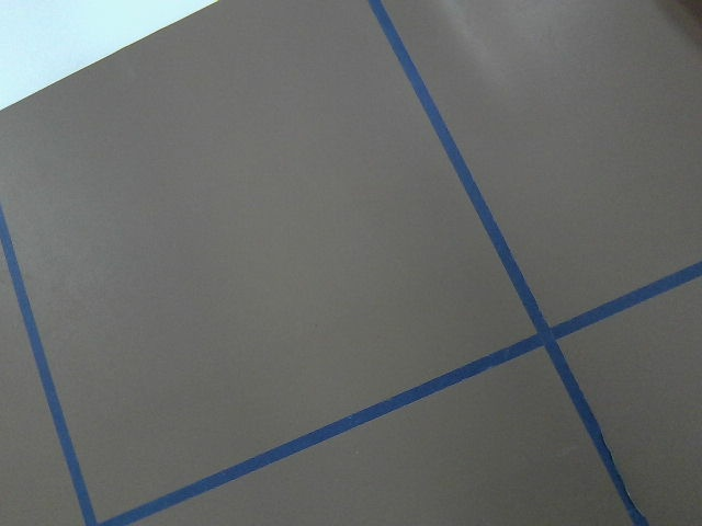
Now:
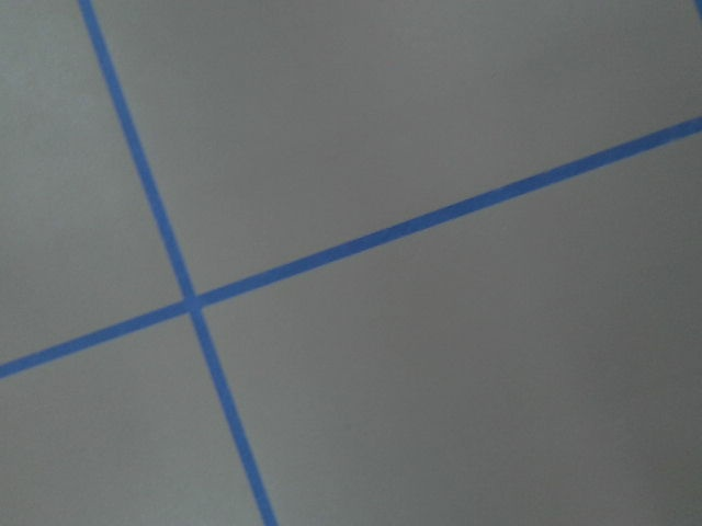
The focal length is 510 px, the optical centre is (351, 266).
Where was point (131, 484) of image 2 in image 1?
out of view
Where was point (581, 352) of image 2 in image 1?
out of view
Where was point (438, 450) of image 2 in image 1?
out of view
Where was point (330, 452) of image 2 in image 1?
out of view
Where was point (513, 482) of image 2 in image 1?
out of view
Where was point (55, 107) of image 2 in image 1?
out of view
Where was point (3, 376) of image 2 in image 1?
out of view
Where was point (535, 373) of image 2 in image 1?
out of view
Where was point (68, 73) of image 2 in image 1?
out of view
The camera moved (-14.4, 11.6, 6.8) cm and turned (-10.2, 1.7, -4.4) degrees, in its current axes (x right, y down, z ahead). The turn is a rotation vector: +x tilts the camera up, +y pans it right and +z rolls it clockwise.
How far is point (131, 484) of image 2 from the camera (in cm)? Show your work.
Match in image 1: out of view, so can't triangulate
Depth by eye ≈ 38.8 cm
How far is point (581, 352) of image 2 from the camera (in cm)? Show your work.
Match in image 1: out of view, so can't triangulate
Depth by eye ≈ 35.4 cm
